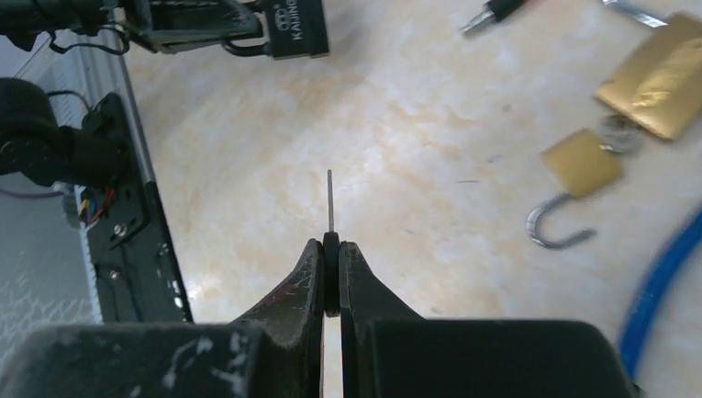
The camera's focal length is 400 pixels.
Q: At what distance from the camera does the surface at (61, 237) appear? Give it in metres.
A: 0.502
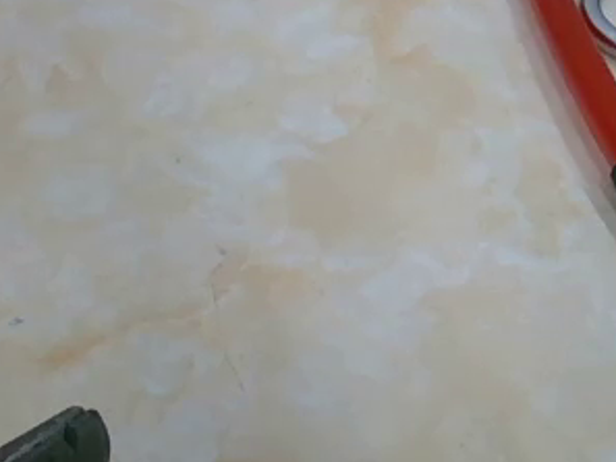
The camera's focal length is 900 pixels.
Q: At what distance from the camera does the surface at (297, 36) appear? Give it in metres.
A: 0.306
